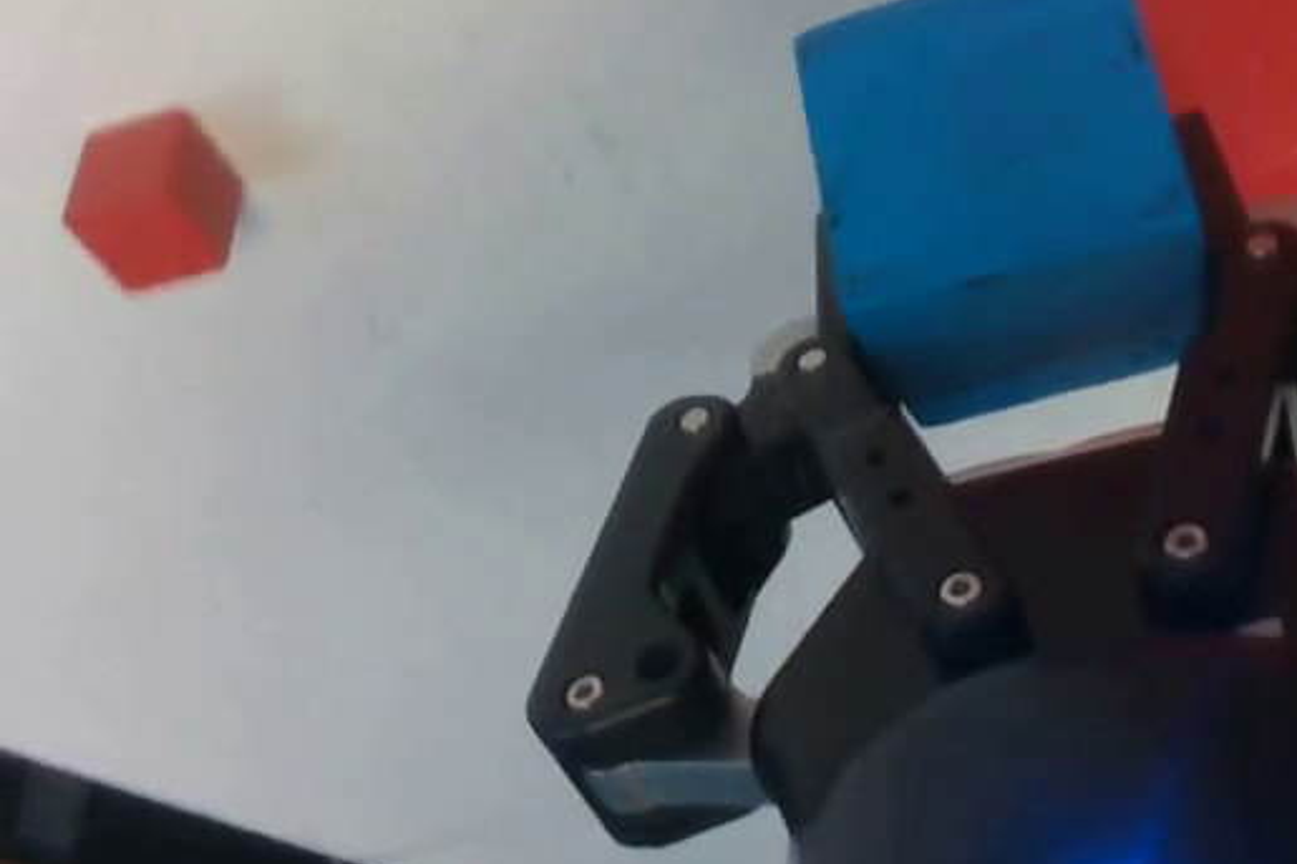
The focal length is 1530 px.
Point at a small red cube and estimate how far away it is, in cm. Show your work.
Pixel: (152, 197)
Edge pixels: (65, 226), (237, 176)
Span in the image = √((237 - 65)² + (226 - 176)²) = 179 px
Physical span ≈ 4.3 cm
Distance = focal length × physical span / span in the image = 1530 × 4.3 / 179 = 36.8 cm
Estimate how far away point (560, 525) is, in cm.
53.6
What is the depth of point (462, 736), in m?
0.653
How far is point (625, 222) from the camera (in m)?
0.425
